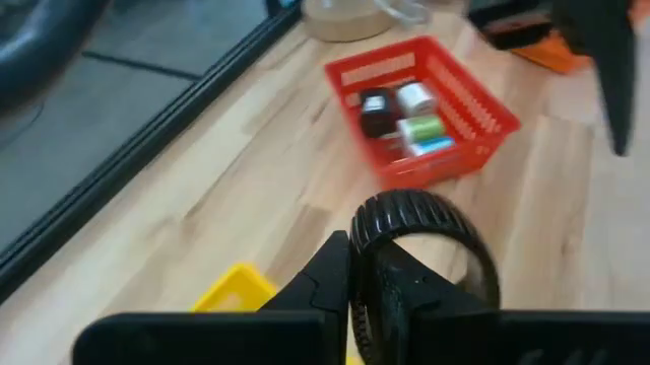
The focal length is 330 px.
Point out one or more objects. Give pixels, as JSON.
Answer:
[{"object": "black ring", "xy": [426, 238]}]

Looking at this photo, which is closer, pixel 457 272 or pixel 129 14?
pixel 457 272

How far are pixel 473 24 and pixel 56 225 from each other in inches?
15.16

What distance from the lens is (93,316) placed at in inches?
10.17

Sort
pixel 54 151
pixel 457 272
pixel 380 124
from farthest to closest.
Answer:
pixel 54 151, pixel 380 124, pixel 457 272

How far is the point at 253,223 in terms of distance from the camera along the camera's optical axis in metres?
0.289

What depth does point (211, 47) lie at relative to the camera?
242.3 centimetres

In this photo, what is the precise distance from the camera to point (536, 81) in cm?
34.3

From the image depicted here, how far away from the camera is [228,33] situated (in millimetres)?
2515

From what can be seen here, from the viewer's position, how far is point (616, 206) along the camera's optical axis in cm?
24.4

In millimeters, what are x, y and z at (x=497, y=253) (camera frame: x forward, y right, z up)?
(237, 123, -50)

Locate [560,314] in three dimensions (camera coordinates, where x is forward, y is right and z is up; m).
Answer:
(0.035, 0.025, -0.014)

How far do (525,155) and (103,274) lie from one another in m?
0.382

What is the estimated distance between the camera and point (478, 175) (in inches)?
11.08

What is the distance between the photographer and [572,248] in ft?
0.754

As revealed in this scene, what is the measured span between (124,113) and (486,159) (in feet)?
7.574

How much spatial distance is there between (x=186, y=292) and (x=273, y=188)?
0.377ft

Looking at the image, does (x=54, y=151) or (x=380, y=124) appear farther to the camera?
(x=54, y=151)
